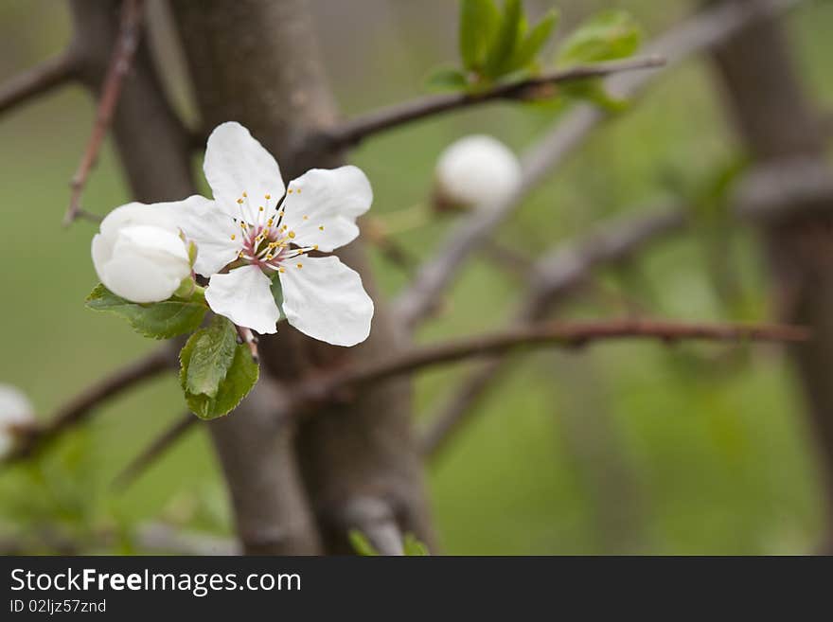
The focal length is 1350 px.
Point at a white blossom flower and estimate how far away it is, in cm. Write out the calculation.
Pixel: (277, 241)
Edges: (207, 145), (353, 344)
Span in the image = sqrt((353 - 207)^2 + (344 - 145)^2) = 247 px
Real span: about 3.0 cm
Distance from the camera = focal length * real span / span in the image = 1350 * 3.0 / 247 = 16.4 cm
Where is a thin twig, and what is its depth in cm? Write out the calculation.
Pixel: (537, 341)
Edges: (298, 386), (806, 329)
Span in the image = sqrt((806 - 298)^2 + (386 - 329)^2) = 511 px
Real span: about 8.2 cm
Distance from the camera = focal length * real span / span in the image = 1350 * 8.2 / 511 = 21.7 cm
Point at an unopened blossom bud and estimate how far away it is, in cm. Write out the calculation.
Pixel: (141, 253)
Edges: (112, 211), (170, 295)
Span in the image = sqrt((170 - 112)^2 + (295 - 211)^2) = 102 px
Real span: about 1.2 cm
Distance from the camera = focal length * real span / span in the image = 1350 * 1.2 / 102 = 15.9 cm
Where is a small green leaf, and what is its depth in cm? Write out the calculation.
Pixel: (150, 313)
Edges: (86, 301), (201, 322)
Span in the image = sqrt((201 - 86)^2 + (322 - 301)^2) = 117 px
Real span: about 1.4 cm
Distance from the camera = focal length * real span / span in the image = 1350 * 1.4 / 117 = 16.2 cm
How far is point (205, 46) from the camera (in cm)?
21.1
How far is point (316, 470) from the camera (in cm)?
23.6
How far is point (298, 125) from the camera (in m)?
0.21
